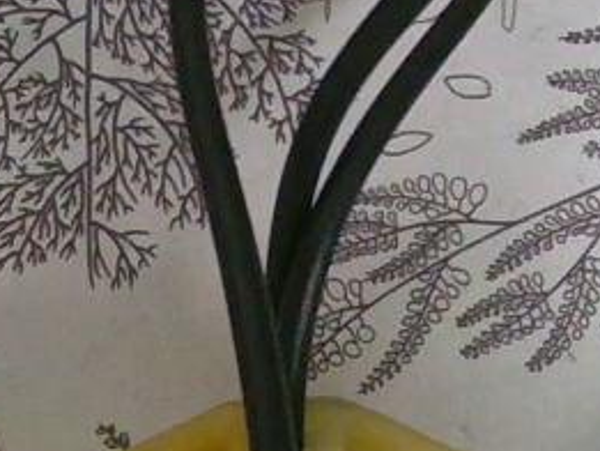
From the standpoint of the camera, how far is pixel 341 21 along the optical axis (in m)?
0.11

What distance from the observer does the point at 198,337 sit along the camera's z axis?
10.5 centimetres

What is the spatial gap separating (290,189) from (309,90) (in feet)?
0.09

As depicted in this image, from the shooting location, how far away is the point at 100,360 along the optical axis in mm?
105

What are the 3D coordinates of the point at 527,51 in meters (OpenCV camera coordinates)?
(0.027, -0.021, 0.107)

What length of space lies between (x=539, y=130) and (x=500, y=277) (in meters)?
0.02

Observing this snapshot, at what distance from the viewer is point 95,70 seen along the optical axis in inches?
4.28

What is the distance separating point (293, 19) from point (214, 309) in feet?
0.12

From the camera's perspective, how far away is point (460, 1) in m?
0.09

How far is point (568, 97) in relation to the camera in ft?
0.35

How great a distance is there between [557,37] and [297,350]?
53mm

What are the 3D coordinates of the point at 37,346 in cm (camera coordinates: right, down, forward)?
(-3.0, 1.4, 10.5)

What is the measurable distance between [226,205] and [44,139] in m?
0.05

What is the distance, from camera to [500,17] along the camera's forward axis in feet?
0.35

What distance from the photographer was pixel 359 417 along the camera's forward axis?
89 mm

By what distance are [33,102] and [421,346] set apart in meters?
0.06

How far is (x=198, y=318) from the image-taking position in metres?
0.10

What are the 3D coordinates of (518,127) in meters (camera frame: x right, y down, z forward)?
(0.026, -0.012, 0.106)
